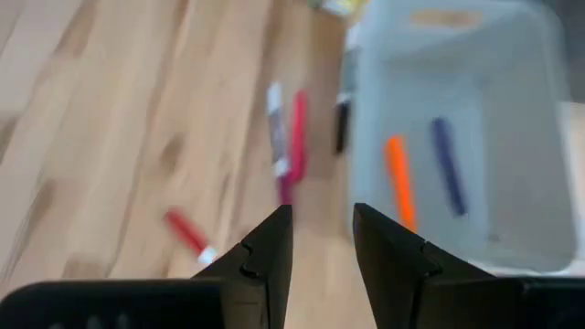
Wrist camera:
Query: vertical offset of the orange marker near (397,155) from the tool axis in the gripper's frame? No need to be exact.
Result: Down 0.03 meters
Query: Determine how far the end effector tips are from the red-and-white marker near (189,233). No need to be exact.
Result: 0.18 meters
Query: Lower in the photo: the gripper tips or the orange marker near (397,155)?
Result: The gripper tips
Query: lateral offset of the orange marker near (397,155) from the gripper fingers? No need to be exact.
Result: Right 0.08 meters
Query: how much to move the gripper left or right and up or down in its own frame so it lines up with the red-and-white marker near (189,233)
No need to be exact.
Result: Left 0.10 meters and down 0.09 meters
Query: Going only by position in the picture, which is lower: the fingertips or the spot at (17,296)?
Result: The spot at (17,296)
